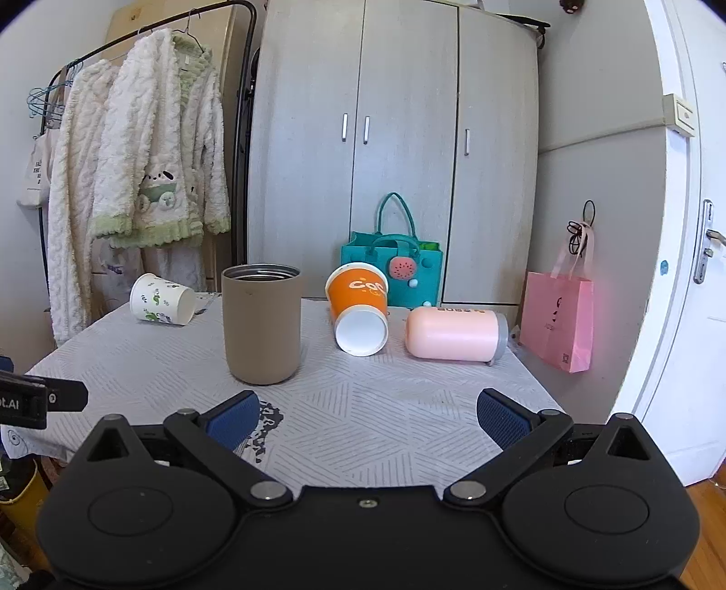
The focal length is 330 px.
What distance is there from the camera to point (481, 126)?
3.389ft

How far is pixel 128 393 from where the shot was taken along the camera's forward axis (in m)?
0.26

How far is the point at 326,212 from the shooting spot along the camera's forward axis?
3.578 feet

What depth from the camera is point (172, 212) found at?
752mm

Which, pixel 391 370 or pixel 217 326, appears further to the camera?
pixel 217 326

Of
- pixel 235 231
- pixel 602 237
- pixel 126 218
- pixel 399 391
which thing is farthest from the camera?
pixel 235 231

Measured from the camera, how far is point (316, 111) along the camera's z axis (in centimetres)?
96.7

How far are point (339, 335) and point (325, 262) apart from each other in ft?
2.65

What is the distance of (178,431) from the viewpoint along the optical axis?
0.07m

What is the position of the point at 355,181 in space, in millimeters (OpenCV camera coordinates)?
(-28, -458, 1064)

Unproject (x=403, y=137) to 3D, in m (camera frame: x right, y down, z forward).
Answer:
(0.133, -0.615, 1.028)

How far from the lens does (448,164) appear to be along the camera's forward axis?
1.07 metres

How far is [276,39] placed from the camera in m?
0.84

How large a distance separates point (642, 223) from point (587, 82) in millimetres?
557

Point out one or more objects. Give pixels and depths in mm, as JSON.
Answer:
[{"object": "tan tumbler", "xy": [261, 323], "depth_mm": 281}, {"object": "orange cup", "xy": [361, 311], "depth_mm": 365}]

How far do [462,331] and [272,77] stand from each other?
1077mm

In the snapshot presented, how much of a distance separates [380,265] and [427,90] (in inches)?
26.38

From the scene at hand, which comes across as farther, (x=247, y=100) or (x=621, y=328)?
(x=247, y=100)
